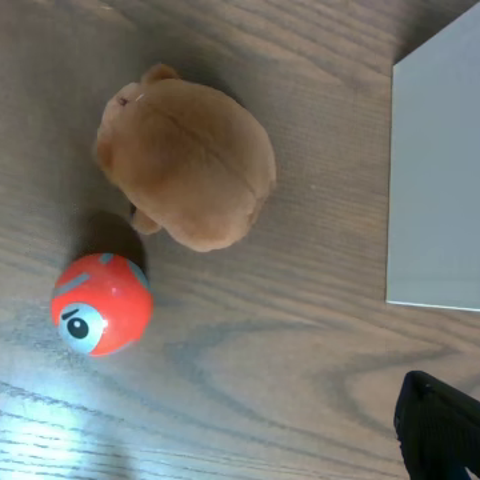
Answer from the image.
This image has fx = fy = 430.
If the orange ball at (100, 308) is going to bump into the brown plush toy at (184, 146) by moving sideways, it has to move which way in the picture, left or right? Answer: Right.
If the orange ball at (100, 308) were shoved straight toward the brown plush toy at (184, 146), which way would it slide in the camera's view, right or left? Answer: Right.
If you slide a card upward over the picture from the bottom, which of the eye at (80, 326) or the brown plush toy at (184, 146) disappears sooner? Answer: The eye.
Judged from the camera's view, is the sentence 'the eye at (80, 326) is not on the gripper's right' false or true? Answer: True.
